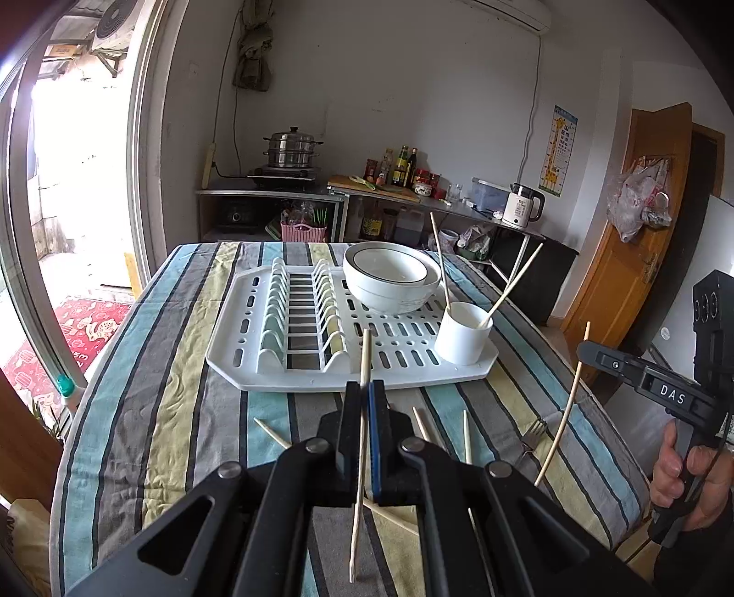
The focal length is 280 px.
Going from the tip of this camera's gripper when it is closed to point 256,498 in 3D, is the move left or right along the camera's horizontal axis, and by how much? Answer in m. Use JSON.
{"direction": "left", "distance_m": 0.028}

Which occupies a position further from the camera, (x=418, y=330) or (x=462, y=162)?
(x=462, y=162)

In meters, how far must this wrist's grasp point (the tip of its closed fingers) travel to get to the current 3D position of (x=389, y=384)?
0.185

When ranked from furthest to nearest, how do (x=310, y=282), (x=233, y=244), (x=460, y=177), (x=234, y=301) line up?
(x=460, y=177)
(x=233, y=244)
(x=310, y=282)
(x=234, y=301)

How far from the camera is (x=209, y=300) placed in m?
0.404

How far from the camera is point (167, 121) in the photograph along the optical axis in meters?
0.690

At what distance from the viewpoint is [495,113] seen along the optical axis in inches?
51.09

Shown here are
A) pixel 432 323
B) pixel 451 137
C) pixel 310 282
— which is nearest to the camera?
pixel 432 323

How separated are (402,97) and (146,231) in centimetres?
152.2

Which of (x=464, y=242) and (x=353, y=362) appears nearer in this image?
(x=353, y=362)

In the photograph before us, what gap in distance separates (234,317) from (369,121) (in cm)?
152.7

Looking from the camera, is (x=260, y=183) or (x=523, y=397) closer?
(x=523, y=397)

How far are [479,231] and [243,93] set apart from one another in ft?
5.393

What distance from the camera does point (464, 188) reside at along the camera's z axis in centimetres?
158.2

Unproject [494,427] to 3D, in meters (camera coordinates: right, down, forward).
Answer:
(0.156, 0.133, 0.291)

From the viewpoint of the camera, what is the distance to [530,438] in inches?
11.02

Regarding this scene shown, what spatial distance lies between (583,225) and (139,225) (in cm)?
267.8

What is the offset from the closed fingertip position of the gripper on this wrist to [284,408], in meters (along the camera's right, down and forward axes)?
(-0.081, 0.062, 0.144)

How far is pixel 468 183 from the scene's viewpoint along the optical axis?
1.563 metres

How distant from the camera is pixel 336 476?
0.069 m

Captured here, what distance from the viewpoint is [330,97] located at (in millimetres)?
1269

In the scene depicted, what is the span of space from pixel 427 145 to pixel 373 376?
1615mm

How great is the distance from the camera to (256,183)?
1.215 m

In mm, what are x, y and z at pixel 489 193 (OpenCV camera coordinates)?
(733, -708, 1410)

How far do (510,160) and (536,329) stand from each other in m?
1.561

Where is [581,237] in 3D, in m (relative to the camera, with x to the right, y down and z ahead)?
(1.640, -0.587, 1.593)

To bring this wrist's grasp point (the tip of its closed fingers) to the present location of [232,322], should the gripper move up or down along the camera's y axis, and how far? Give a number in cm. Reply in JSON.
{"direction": "up", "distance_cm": 2.6}
